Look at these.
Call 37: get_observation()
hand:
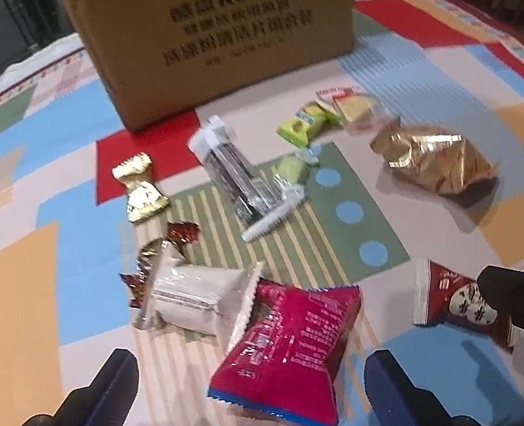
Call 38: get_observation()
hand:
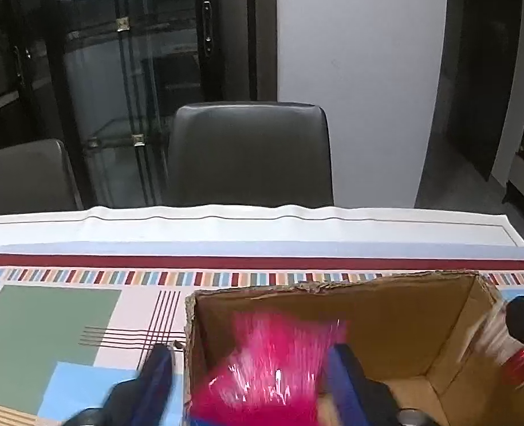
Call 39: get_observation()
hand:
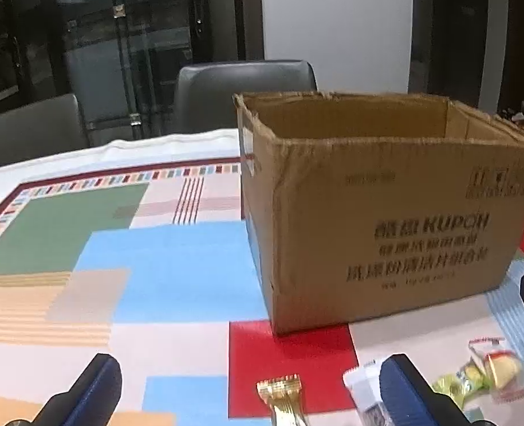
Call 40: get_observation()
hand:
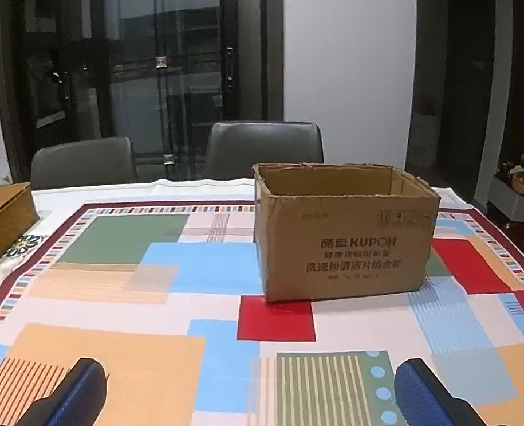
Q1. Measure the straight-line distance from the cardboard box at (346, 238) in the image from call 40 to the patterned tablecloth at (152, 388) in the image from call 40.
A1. 28.8 cm

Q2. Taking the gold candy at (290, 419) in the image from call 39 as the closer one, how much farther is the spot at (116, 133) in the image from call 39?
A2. 135.1 cm

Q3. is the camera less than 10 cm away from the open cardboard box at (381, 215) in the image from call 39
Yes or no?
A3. no

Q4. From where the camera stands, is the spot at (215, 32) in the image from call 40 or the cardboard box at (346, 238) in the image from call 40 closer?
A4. the cardboard box at (346, 238) in the image from call 40

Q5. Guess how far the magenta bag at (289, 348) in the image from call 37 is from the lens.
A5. 13.9 cm

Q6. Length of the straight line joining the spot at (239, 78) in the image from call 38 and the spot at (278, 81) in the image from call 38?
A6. 18.5 cm

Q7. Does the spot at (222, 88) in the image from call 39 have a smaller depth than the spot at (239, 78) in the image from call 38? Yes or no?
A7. yes

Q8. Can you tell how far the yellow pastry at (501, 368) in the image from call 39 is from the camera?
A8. 20.7 cm

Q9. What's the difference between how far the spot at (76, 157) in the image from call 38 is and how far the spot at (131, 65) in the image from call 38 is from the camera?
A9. 20.1 cm

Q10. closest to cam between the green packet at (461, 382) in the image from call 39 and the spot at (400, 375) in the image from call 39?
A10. the spot at (400, 375) in the image from call 39

